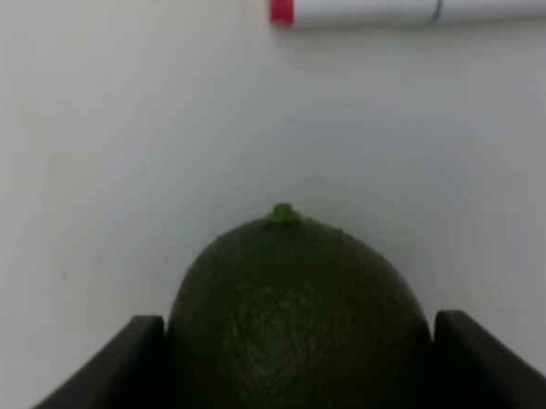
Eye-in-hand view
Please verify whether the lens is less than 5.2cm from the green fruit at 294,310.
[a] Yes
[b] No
[b] No
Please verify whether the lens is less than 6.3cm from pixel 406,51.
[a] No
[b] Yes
[a] No
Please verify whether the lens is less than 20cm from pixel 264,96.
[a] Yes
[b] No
[a] Yes
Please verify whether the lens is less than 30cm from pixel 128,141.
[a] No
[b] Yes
[b] Yes
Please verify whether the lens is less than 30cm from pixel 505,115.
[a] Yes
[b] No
[a] Yes
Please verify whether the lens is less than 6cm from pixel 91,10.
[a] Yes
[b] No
[b] No
